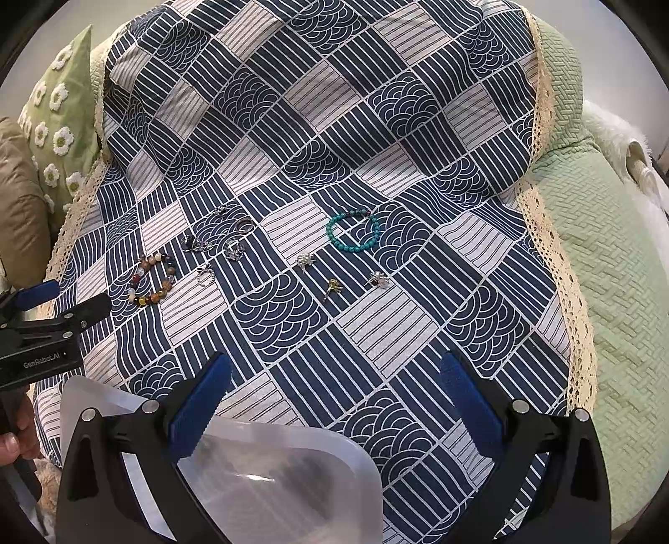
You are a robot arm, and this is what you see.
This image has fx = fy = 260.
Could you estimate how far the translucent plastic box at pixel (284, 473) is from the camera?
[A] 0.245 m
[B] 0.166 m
B
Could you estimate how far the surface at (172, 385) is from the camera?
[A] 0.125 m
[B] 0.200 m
B
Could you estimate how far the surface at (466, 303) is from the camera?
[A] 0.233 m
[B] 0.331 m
A
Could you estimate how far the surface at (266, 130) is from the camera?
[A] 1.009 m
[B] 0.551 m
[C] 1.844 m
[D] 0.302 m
D
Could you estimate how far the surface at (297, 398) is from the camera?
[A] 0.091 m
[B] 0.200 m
B
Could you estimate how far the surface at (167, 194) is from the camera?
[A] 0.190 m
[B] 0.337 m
B
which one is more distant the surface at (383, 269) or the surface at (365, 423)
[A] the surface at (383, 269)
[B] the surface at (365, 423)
A
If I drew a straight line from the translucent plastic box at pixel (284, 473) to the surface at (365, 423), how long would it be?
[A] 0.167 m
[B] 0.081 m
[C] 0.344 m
B
